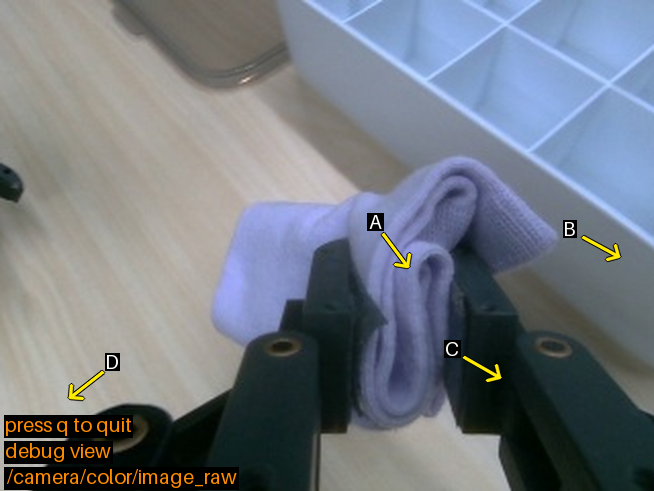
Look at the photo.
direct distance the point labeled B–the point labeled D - 247 millimetres.
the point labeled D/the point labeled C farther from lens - The point labeled D.
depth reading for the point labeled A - 82 millimetres.
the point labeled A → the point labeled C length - 25 millimetres.
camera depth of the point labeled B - 154 millimetres.
